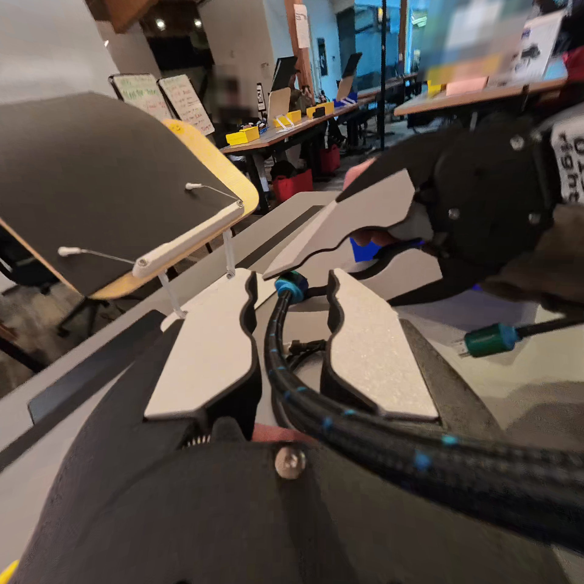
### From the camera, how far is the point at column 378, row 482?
The point at column 378, row 482 is at a depth of 4.6 centimeters.

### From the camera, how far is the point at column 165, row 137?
The point at column 165, row 137 is at a depth of 44.3 centimeters.

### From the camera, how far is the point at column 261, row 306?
The point at column 261, row 306 is at a depth of 48.4 centimeters.

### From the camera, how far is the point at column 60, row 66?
The point at column 60, row 66 is at a depth of 310.6 centimeters.

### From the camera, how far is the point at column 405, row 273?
The point at column 405, row 273 is at a depth of 14.6 centimeters.

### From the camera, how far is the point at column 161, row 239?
The point at column 161, row 239 is at a depth of 36.3 centimeters.

